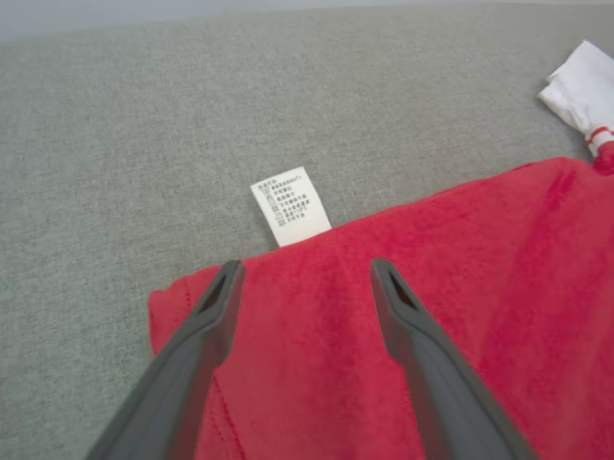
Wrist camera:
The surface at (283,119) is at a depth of 0.170 m.
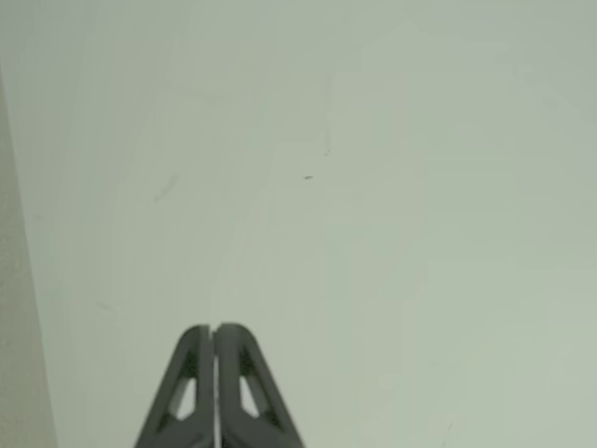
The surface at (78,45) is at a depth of 0.554 m.
